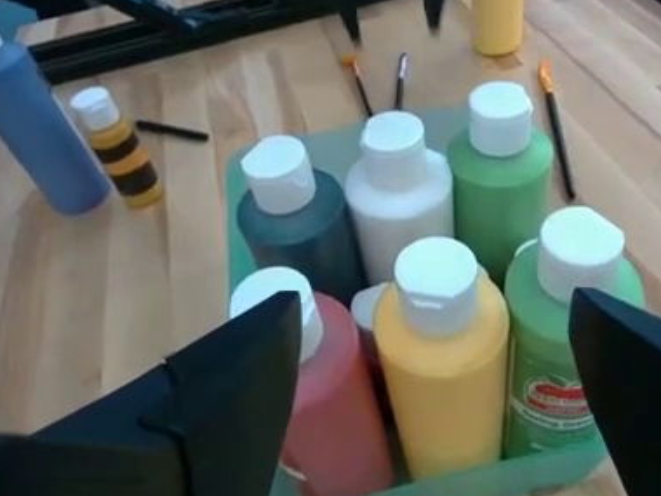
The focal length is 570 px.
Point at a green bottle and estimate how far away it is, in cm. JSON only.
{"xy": [500, 154], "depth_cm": 25.1}
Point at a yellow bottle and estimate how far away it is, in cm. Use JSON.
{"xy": [442, 322], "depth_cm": 18.5}
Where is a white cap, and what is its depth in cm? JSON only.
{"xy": [277, 166], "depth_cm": 23.1}
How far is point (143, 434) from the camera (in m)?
0.06
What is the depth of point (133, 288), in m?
0.41
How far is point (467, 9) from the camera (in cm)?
64.6
